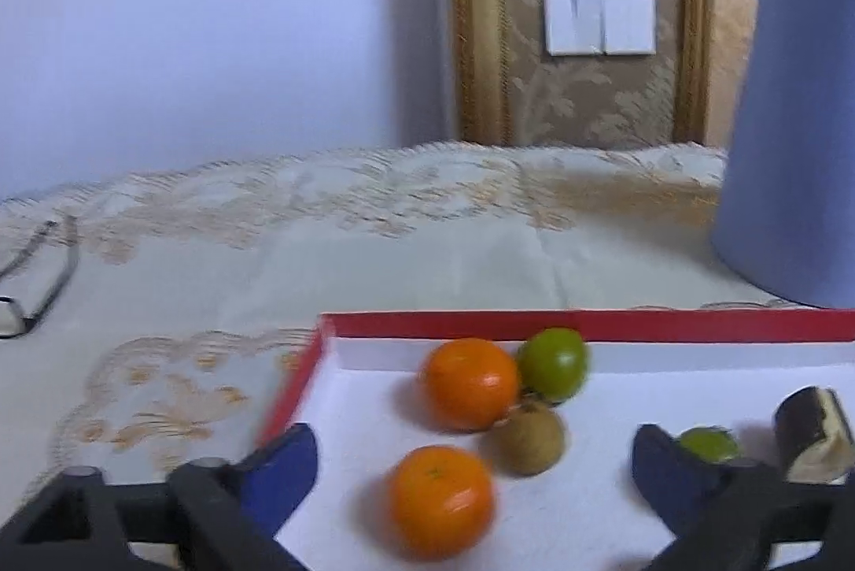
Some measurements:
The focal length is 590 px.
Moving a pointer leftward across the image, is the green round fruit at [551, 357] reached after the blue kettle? Yes
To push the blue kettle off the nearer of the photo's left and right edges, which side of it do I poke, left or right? Left
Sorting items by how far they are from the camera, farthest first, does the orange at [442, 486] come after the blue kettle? Yes
